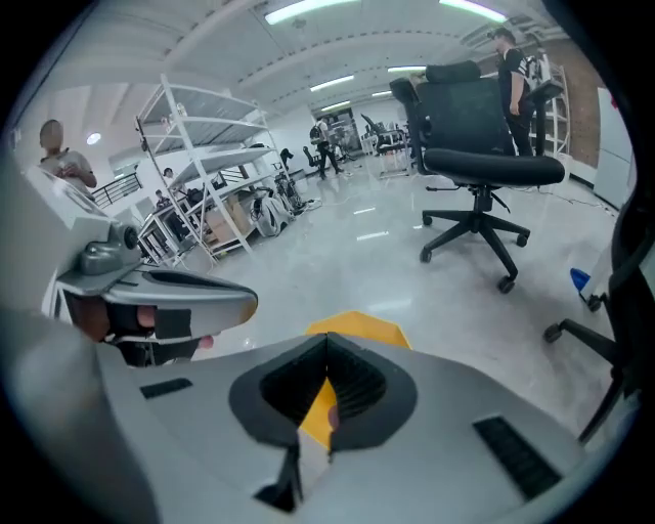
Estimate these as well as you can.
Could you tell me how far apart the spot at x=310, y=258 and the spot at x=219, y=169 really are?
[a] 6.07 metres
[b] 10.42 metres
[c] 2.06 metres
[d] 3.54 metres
[c] 2.06 metres

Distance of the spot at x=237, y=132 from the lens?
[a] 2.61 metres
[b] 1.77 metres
[b] 1.77 metres

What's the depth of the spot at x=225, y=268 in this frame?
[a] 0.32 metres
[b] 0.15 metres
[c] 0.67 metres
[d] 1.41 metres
[d] 1.41 metres

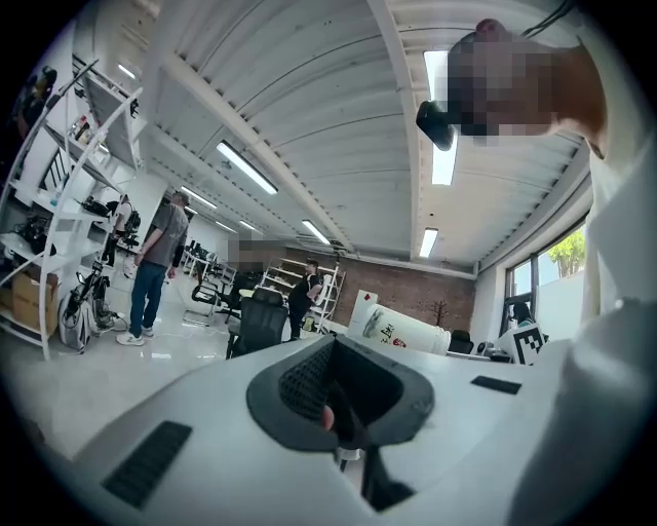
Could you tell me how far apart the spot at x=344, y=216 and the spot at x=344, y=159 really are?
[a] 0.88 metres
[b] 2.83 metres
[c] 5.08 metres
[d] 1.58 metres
[d] 1.58 metres

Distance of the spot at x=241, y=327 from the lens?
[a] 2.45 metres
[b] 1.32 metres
[b] 1.32 metres

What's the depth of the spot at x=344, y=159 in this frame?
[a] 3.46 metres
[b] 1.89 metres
[b] 1.89 metres

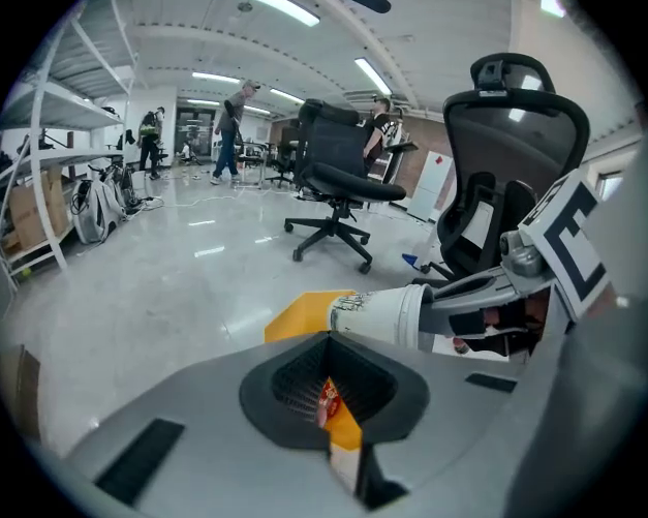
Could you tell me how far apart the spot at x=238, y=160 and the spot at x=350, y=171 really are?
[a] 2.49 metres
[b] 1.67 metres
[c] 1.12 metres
[b] 1.67 metres

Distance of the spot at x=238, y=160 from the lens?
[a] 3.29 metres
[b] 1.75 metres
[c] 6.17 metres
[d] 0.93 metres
[b] 1.75 metres

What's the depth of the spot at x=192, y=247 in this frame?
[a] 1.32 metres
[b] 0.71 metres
[b] 0.71 metres

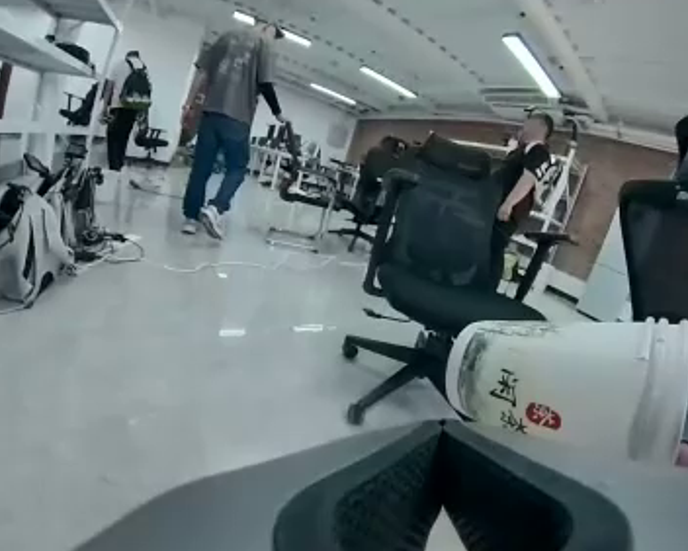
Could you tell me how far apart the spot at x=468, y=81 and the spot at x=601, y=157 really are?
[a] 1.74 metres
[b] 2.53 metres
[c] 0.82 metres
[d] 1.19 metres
[b] 2.53 metres

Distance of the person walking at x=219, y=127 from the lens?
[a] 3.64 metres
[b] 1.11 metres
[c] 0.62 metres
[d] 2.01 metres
[d] 2.01 metres

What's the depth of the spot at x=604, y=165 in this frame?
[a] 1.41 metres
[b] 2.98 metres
[b] 2.98 metres

